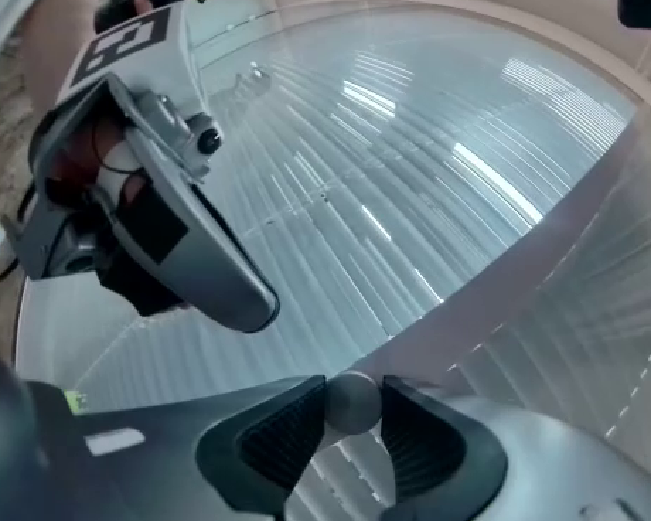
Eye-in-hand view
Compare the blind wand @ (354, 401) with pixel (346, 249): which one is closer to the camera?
The blind wand @ (354, 401)
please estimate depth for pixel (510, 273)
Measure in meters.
Roughly 0.11 metres
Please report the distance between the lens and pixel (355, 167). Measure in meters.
Roughly 0.23 metres
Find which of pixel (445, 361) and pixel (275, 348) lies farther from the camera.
Pixel (275, 348)
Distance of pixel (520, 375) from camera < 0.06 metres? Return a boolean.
False
